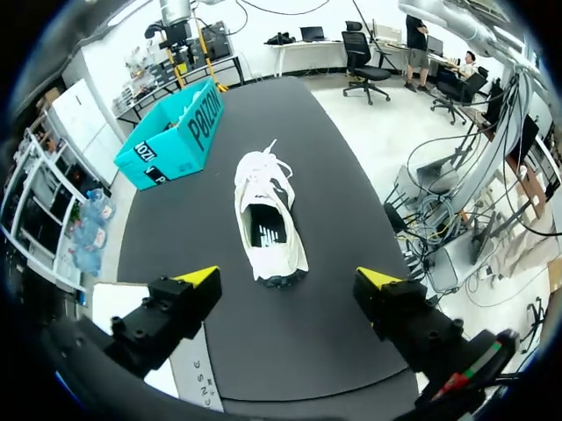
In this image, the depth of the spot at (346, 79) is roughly 2.4 m.
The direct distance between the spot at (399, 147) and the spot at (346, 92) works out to 1.3 m.
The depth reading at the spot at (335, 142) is 0.5 m.
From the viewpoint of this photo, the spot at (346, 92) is 2.1 m away.
